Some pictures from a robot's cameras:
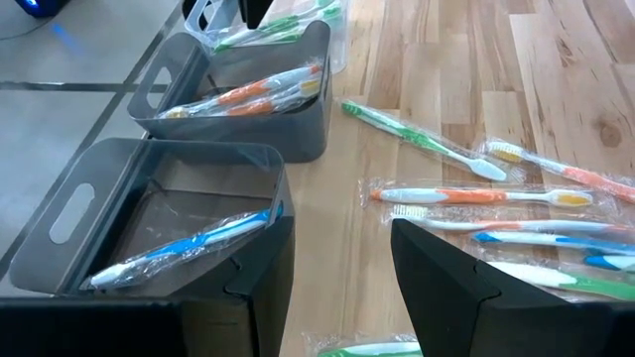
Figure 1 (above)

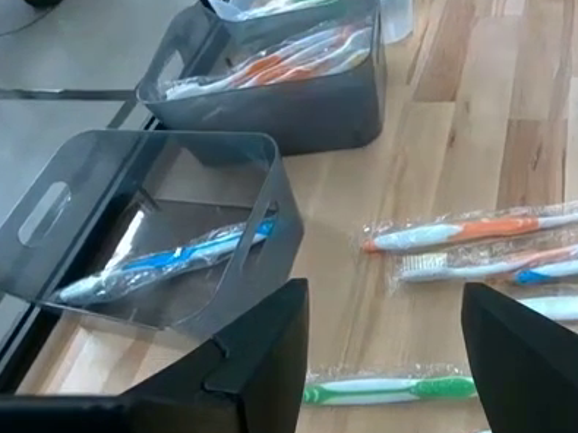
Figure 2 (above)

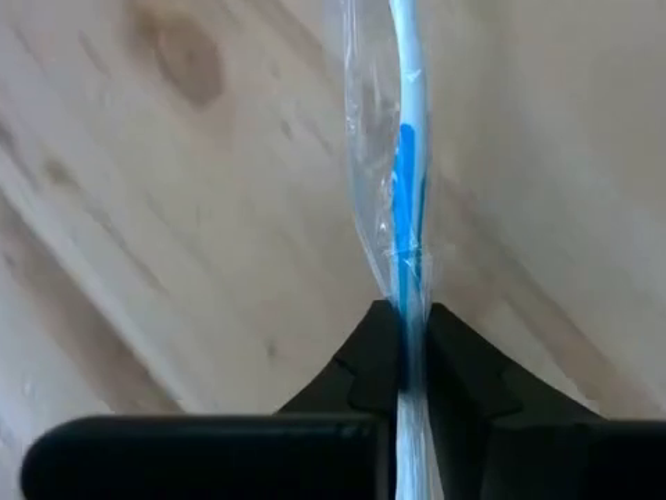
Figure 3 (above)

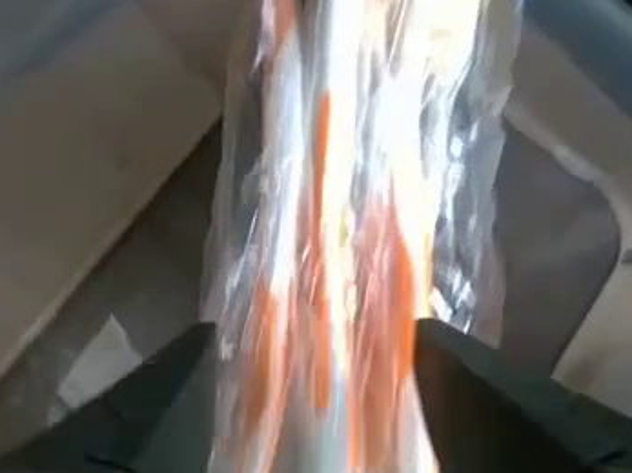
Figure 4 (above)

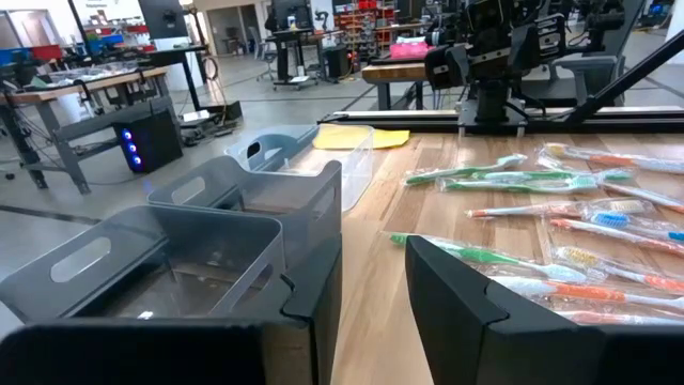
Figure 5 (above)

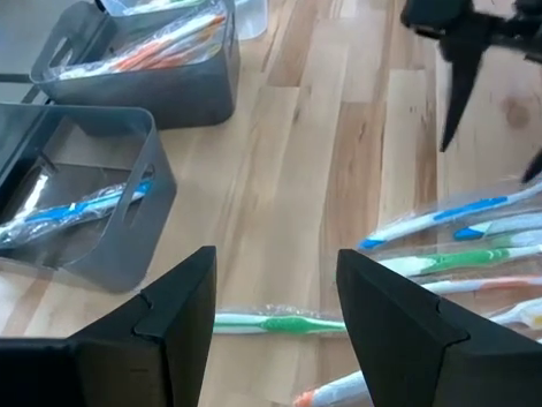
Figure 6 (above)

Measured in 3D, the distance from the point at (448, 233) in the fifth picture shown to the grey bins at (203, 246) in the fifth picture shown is 28.1 cm.
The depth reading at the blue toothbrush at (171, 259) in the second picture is 36.9 cm.
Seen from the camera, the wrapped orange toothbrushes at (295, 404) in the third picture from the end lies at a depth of 10.9 cm.
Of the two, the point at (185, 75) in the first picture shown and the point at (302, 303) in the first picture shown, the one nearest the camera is the point at (302, 303) in the first picture shown.
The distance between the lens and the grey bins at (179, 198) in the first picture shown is 35.5 cm.
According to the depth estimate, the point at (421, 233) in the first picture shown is 9.2 cm from the camera.
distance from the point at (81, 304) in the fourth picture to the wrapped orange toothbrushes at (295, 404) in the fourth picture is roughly 8.0 cm
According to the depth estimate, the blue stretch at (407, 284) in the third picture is 10.4 cm from the camera.
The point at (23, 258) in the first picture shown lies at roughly 25.0 cm from the camera.
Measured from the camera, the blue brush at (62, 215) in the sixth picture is 32.5 cm away.
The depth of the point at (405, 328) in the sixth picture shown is 7.2 cm.
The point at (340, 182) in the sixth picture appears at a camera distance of 32.9 cm.
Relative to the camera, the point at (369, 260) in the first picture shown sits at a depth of 28.6 cm.
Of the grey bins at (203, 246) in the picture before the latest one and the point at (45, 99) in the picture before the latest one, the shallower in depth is the grey bins at (203, 246) in the picture before the latest one.
